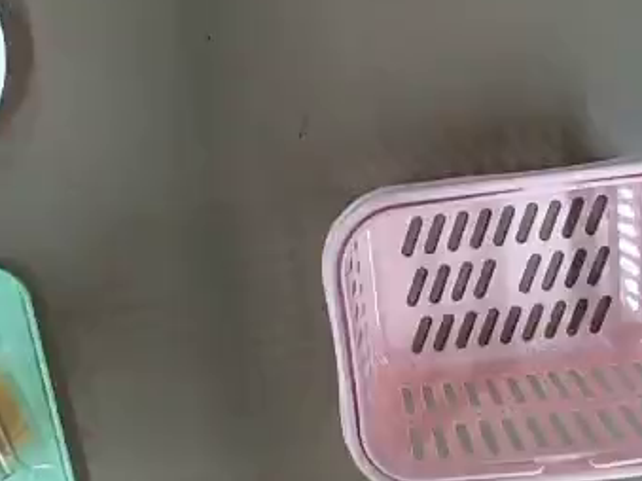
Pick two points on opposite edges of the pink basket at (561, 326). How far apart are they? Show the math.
Actual size ~ 19.6 cm
Edges: (549, 171), (582, 480)
Size in pixels = sqrt((582 - 549)**2 + (480 - 171)**2) = 311 px
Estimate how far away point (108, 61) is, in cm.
56.4
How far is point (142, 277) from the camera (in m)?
0.602
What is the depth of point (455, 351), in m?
0.602
